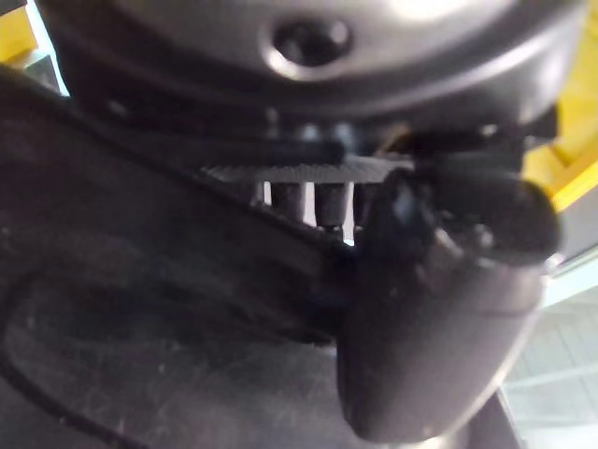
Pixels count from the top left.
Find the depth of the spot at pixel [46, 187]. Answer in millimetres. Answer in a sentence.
From the viewpoint of this photo, the spot at pixel [46, 187] is 65 mm away.
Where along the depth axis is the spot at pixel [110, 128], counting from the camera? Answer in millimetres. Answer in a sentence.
The distance between the lens and the spot at pixel [110, 128] is 61 mm.
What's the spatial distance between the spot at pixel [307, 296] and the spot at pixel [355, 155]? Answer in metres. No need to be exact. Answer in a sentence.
As the crow flies, the spot at pixel [307, 296] to the spot at pixel [355, 155] is 0.04 m.
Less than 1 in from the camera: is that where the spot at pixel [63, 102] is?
No.
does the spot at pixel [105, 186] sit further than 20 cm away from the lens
No.
